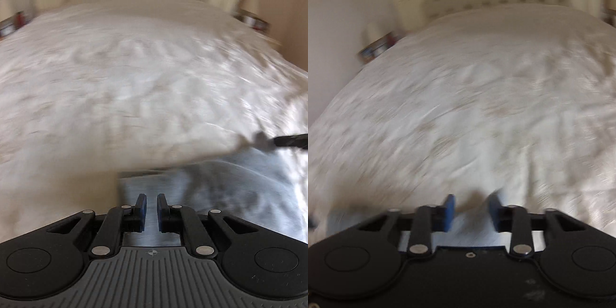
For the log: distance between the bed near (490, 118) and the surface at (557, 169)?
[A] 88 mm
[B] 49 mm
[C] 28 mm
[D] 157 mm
[D] 157 mm
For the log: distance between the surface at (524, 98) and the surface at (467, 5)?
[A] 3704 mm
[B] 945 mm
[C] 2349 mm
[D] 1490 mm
[D] 1490 mm
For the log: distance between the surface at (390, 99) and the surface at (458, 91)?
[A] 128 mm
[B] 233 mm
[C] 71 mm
[B] 233 mm
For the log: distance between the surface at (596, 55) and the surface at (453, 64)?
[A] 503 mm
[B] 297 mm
[A] 503 mm
